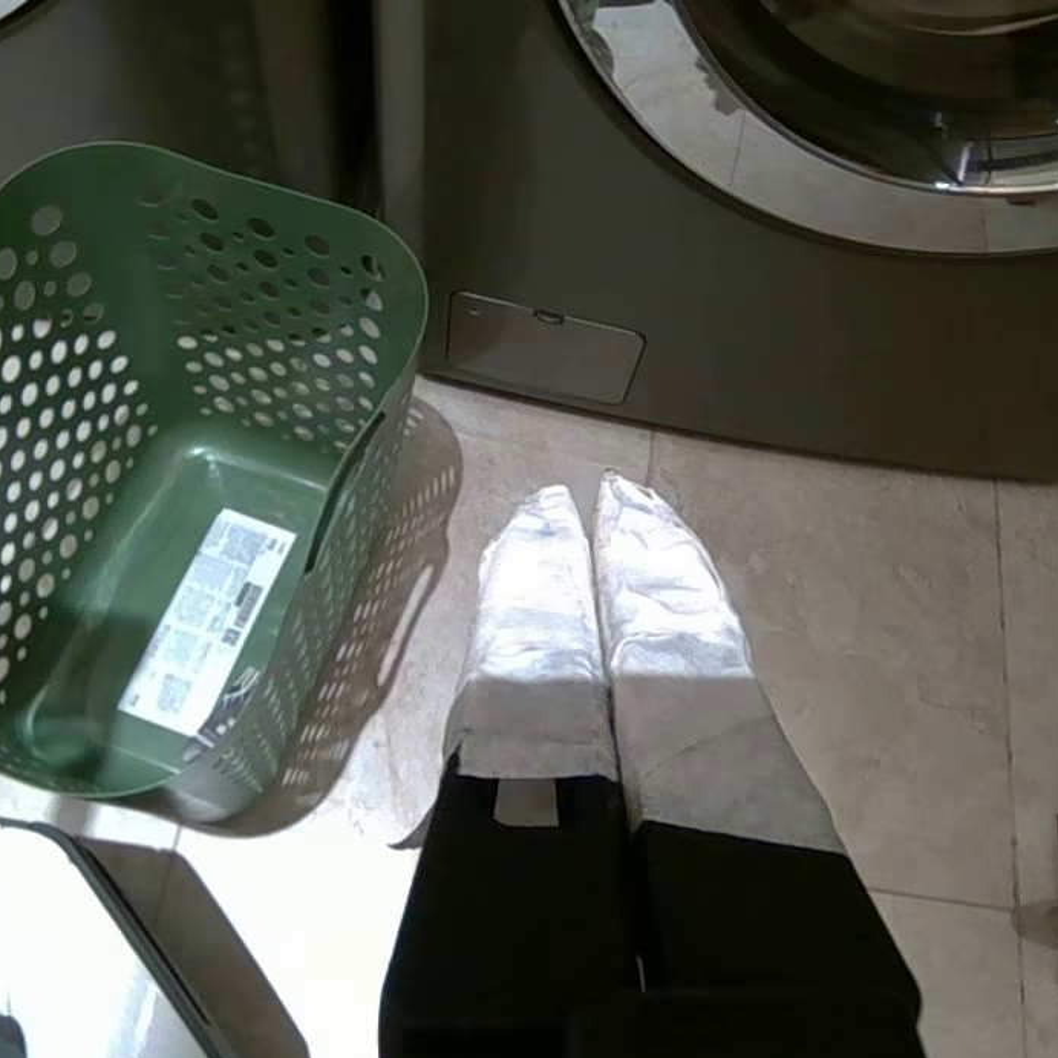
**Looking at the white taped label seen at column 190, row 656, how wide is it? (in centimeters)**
7.2 cm.

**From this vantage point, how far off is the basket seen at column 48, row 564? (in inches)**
30.7 in.

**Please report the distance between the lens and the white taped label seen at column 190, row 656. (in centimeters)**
82.5 cm.

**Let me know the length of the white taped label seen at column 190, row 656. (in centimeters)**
19.1 cm.

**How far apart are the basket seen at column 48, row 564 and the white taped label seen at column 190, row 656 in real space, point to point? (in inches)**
5.2 in.

